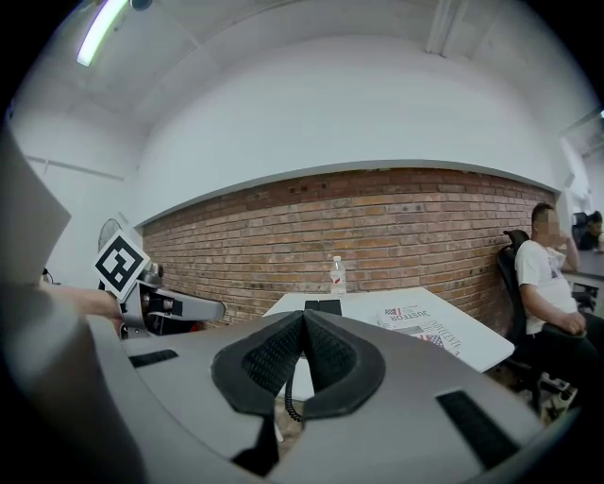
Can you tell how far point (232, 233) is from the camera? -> 96.2 centimetres.
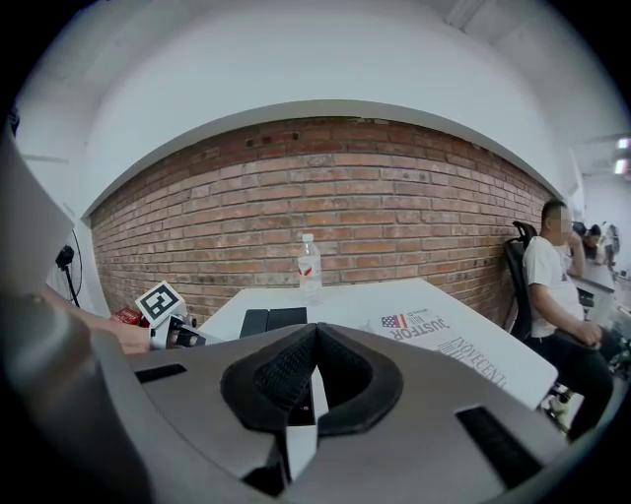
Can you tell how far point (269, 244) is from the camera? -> 59.6 centimetres.
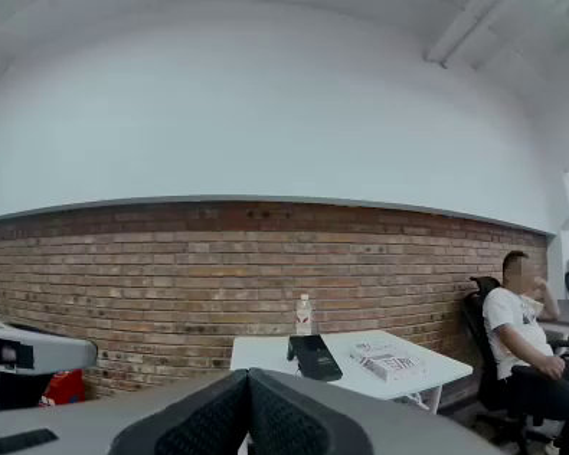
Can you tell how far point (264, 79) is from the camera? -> 114.7 centimetres.
